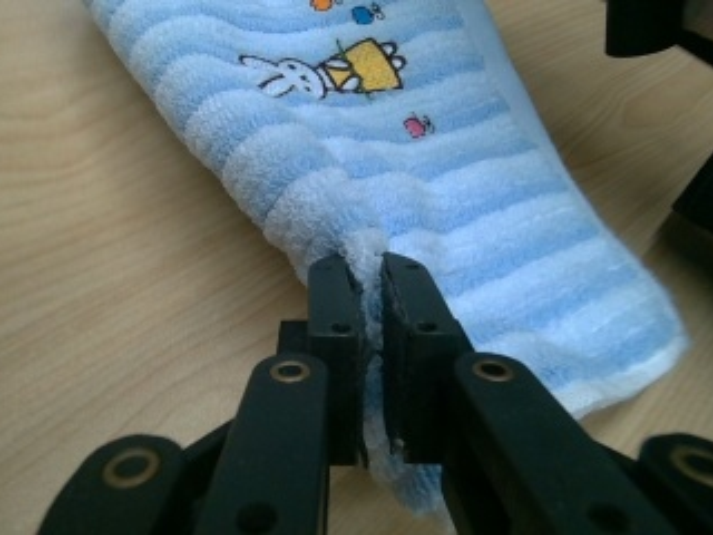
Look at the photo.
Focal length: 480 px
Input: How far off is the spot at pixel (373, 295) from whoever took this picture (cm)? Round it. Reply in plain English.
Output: It's about 10cm away.
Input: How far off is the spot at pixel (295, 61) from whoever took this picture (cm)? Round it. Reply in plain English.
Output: It's about 17cm away.
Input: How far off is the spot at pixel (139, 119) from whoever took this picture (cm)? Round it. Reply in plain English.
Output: It's about 16cm away.
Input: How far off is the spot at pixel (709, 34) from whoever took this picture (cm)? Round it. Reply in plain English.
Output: It's about 17cm away.
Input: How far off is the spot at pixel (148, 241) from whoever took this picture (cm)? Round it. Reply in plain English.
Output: It's about 14cm away.
